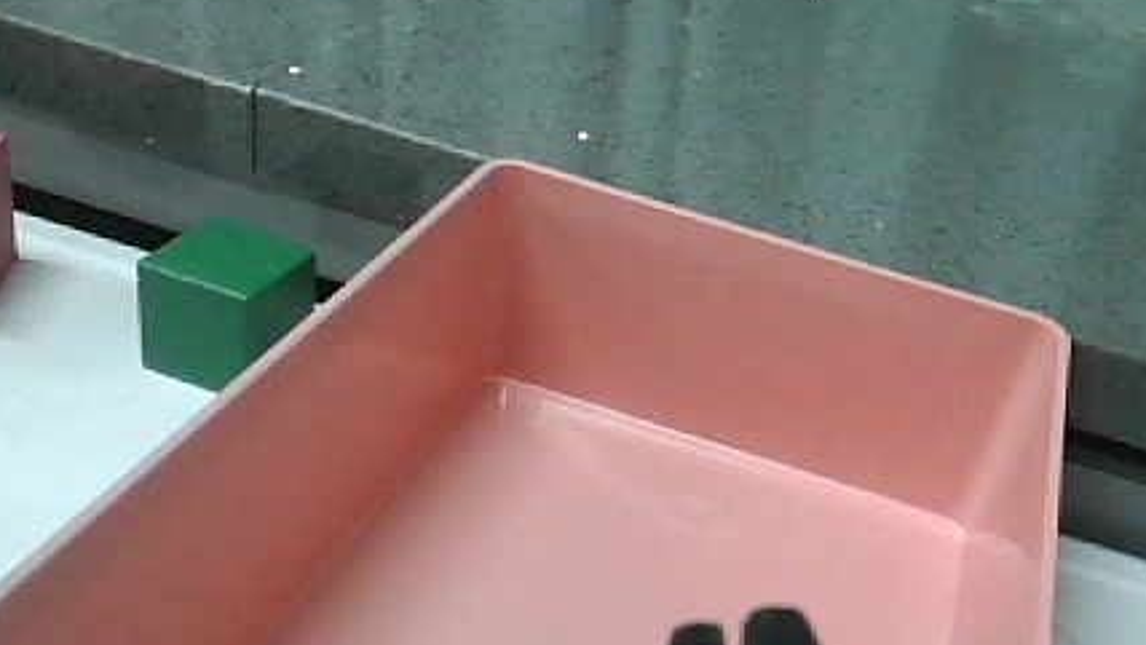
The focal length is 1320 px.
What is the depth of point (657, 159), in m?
0.576
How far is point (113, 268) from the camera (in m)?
0.584
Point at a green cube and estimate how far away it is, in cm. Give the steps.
Location: (223, 287)
Edges: (193, 380), (245, 226)
Span in pixels = sqrt((245 - 193)^2 + (380 - 226)^2) = 163 px
Actual span: about 6.6 cm
Distance from the camera = focal length * actual span / span in pixels = 1320 * 6.6 / 163 = 53.4 cm
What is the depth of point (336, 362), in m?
0.422
